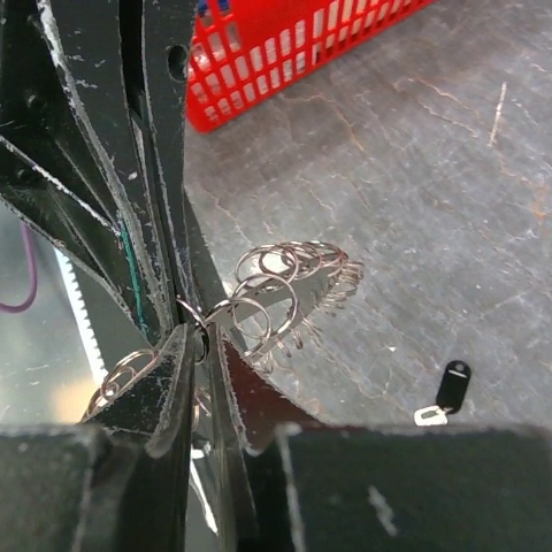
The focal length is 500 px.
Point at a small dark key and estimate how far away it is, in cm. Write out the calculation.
Pixel: (454, 382)
Opposite edges: (445, 411), (461, 361)
Size in pixels = sqrt((461 - 445)^2 + (411 - 361)^2) = 52 px
True size: about 4.7 cm
Distance = focal length * true size / size in pixels = 500 * 4.7 / 52 = 45.2 cm
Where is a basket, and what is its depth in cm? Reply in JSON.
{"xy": [265, 40], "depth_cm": 41.9}
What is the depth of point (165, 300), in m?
0.145
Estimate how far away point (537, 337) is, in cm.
43.4
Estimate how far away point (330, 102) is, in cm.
51.4
